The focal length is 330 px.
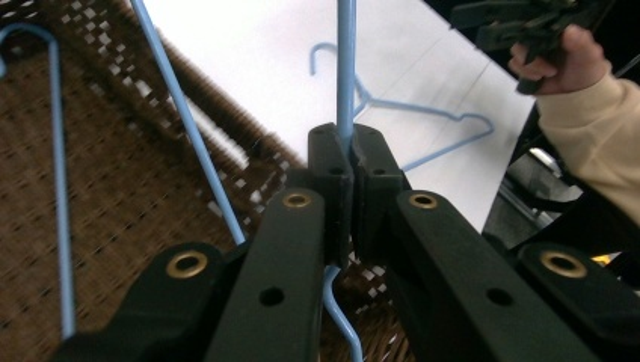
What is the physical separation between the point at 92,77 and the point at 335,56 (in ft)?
0.897

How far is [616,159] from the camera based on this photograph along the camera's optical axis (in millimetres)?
408

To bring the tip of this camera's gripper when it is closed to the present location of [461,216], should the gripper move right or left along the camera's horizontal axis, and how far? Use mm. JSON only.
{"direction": "right", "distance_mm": 27}

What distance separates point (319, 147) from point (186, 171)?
0.209 m

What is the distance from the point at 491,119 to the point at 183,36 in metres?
0.443

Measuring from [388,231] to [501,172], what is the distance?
440 millimetres

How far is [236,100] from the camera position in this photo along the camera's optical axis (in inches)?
13.30

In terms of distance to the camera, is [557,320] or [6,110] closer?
[557,320]

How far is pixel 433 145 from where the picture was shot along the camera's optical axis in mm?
428

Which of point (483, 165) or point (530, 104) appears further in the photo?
point (530, 104)

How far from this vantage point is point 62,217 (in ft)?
0.747

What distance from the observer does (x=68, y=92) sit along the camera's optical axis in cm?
27.1

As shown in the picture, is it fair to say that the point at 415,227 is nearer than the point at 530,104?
Yes

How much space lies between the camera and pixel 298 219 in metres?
0.072

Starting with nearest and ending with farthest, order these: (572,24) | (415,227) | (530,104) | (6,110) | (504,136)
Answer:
(415,227) < (6,110) < (572,24) < (504,136) < (530,104)

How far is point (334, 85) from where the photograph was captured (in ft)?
1.329

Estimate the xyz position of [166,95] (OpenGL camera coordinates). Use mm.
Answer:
(-109, 61, -233)

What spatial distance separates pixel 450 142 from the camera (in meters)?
0.442

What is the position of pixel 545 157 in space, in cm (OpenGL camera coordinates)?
(114.7, 12.0, -165.4)

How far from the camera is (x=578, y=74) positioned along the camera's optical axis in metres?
0.370

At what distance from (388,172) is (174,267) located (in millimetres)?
56

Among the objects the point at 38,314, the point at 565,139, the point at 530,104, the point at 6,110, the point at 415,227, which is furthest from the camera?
the point at 530,104

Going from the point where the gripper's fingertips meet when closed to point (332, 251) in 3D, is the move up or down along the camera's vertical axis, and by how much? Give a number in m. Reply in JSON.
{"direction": "down", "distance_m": 0.024}

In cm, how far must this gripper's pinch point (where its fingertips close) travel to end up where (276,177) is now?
10.9

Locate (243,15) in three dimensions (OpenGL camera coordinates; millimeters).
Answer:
(-93, 202, -397)

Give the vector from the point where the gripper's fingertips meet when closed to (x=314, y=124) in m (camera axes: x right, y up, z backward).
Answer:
(-0.011, 0.059, -0.258)

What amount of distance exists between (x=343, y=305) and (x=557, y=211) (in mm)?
1561
